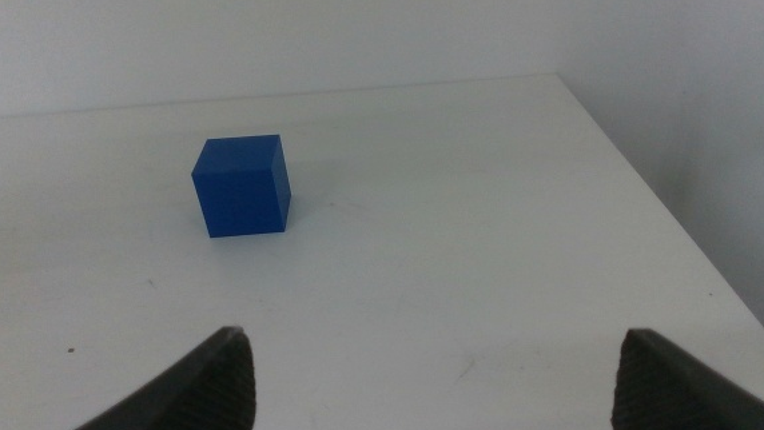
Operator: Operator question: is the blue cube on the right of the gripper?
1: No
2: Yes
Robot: 1: No
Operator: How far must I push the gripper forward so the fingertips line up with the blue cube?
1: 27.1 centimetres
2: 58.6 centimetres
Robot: 1: 27.1 centimetres
